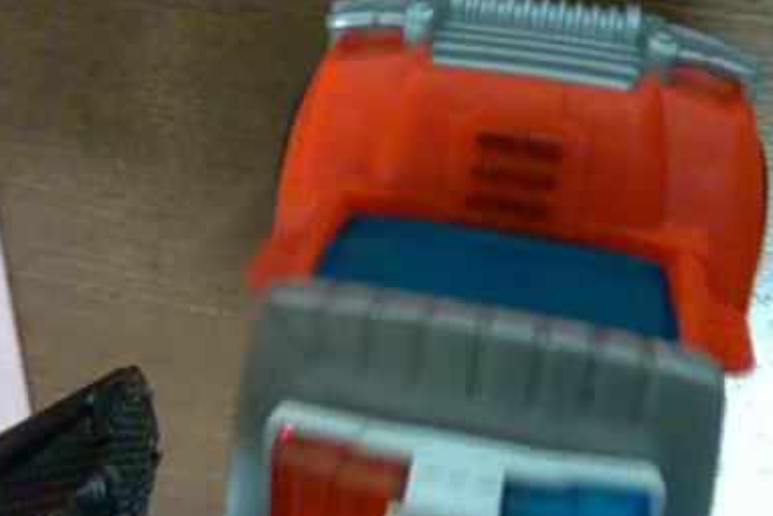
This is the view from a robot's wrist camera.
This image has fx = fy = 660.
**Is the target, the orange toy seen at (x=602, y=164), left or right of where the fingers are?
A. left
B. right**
B. right

